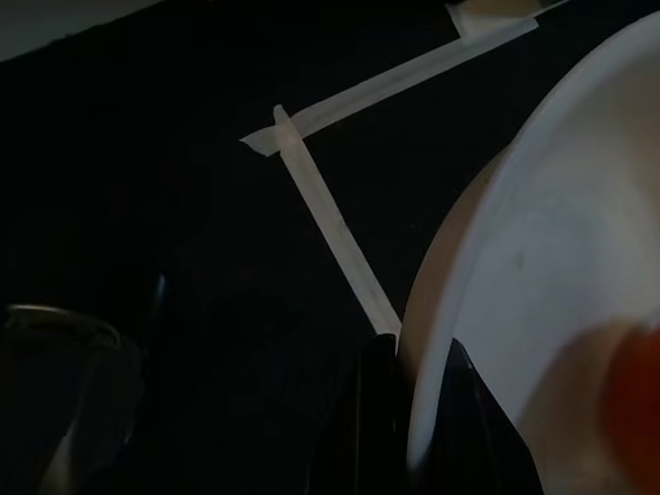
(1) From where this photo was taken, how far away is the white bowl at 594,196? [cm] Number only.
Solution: 13
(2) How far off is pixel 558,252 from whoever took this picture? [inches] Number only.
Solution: 5
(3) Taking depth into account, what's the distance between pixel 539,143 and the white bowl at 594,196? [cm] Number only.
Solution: 7
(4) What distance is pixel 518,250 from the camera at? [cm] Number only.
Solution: 12
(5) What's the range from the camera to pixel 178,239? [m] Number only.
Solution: 0.64
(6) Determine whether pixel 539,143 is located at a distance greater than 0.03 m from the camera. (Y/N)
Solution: Y.
